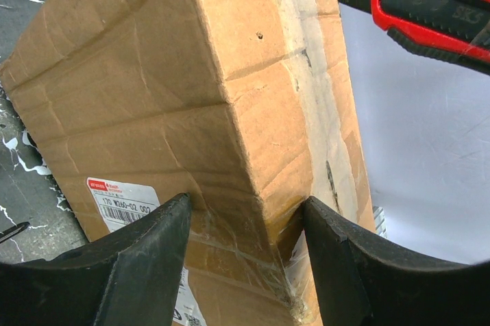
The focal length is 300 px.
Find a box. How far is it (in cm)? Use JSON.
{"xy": [179, 96], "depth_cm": 12.3}
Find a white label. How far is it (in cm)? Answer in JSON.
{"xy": [125, 200], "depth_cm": 19.1}
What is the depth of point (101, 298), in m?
0.062
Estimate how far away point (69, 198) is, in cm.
24.7
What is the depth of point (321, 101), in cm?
16.2
